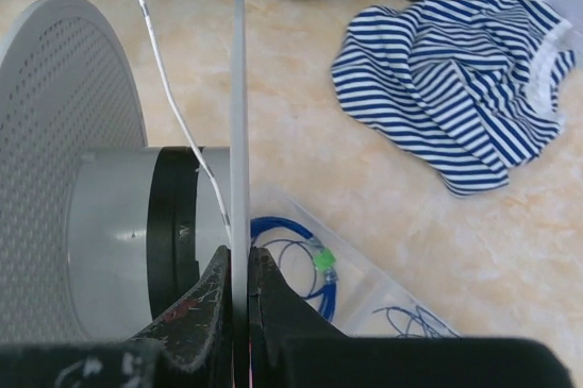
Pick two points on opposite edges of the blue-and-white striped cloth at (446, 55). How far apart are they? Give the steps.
Physical span ≈ 22.0 cm
Endpoints: (380, 6), (554, 137)
Apparent span = √((554 − 380)² + (137 − 6)²) = 218 px
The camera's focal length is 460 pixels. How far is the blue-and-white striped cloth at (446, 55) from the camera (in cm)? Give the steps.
Distance from the camera = focal length × physical span ÷ apparent span = 460 × 22.0 ÷ 218 = 46.4 cm
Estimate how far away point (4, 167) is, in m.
0.121
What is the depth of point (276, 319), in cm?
8.7
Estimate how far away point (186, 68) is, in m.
0.507
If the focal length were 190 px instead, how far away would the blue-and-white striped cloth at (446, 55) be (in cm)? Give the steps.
Distance from the camera = focal length × physical span ÷ apparent span = 190 × 22.0 ÷ 218 = 19.2 cm
